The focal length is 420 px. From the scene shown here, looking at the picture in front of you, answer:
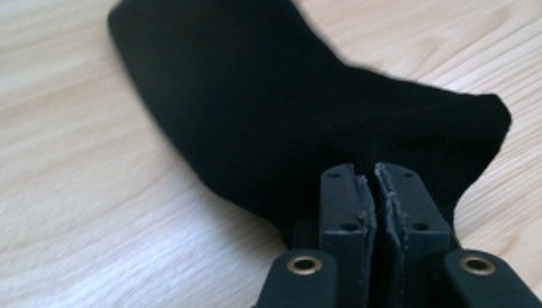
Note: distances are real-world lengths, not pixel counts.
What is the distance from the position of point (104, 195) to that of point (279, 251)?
0.066 metres

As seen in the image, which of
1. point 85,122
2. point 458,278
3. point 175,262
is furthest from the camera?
point 85,122

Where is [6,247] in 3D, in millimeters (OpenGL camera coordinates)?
(-86, -31, -147)

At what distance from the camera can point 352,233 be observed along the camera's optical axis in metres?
0.077

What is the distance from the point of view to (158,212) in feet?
0.500

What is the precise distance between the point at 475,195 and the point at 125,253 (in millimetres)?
130

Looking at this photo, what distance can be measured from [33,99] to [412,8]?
0.574 feet

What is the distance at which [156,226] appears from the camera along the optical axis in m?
0.150

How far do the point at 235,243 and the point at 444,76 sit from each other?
0.395 feet

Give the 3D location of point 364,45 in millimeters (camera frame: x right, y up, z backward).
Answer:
(44, 51, -195)

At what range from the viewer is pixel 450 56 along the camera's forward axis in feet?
0.628

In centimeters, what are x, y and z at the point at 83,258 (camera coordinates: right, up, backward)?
(-6.1, -3.5, -14.4)

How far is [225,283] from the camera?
13.9 centimetres

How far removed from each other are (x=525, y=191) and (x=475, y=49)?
77mm

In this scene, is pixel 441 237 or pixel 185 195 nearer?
pixel 441 237

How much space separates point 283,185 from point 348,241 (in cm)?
4.2

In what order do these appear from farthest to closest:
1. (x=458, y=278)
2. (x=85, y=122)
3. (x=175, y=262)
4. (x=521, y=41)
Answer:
(x=521, y=41) > (x=85, y=122) > (x=175, y=262) > (x=458, y=278)

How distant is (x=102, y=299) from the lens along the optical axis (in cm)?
13.8

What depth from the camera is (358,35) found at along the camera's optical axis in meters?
0.198

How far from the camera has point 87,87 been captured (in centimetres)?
18.1

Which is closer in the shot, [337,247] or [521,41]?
[337,247]

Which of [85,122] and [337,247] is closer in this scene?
[337,247]

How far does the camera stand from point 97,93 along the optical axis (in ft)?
0.590
